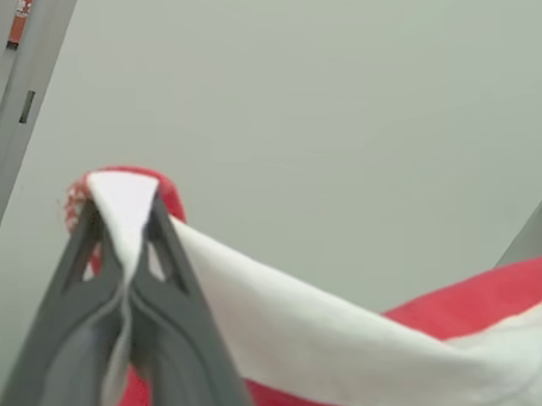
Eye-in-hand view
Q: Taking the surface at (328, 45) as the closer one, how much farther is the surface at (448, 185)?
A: Approximately 282 mm.
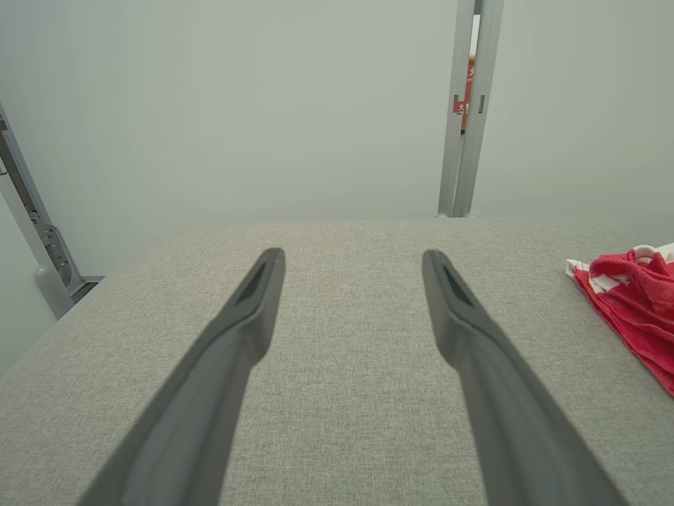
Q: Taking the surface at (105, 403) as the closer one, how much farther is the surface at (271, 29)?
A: Approximately 372 mm.
